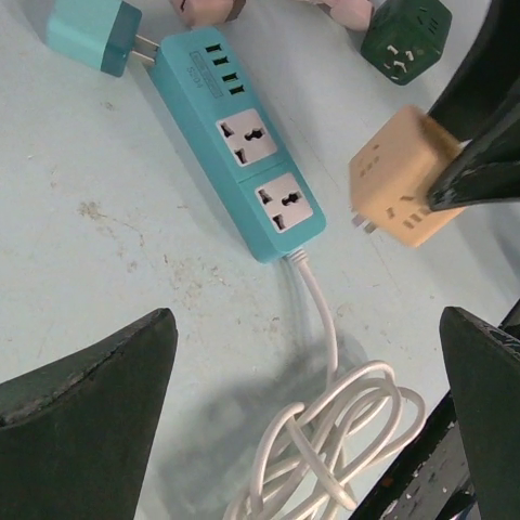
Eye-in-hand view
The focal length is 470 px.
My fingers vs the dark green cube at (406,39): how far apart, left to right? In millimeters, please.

82 millimeters to the right, approximately.

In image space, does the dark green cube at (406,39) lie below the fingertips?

No.

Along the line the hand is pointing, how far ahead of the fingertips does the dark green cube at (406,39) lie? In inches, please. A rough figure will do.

12 inches or so.

